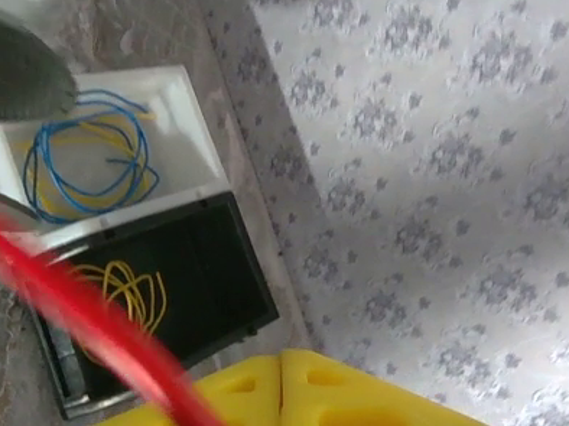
From where the camera stands, is point (241, 319) or point (360, 279) closer? -> point (241, 319)
Depth estimate for point (435, 166), please. Round it. -> 49 cm
From point (236, 415), how far is point (165, 423)? Round it. -> 1 cm
How far into the scene is point (165, 423), counting from the camera? Round it. -> 7 cm
